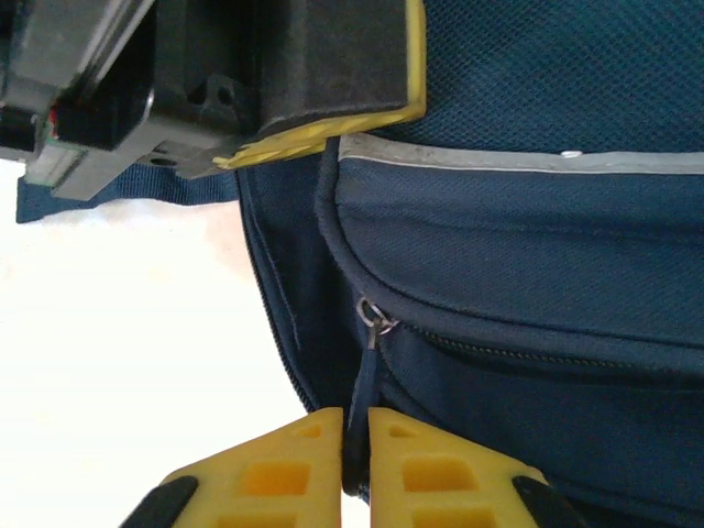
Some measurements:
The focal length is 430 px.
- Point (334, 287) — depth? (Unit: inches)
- That's 6.0 inches.
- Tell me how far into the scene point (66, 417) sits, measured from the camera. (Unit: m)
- Its depth is about 0.204 meters.
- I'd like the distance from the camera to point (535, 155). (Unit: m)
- It's about 0.099 meters away.
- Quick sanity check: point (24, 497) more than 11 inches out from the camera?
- nope
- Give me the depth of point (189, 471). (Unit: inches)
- That's 2.6 inches.
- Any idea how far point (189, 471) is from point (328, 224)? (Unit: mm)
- Roughly 66 millimeters in a straight line.
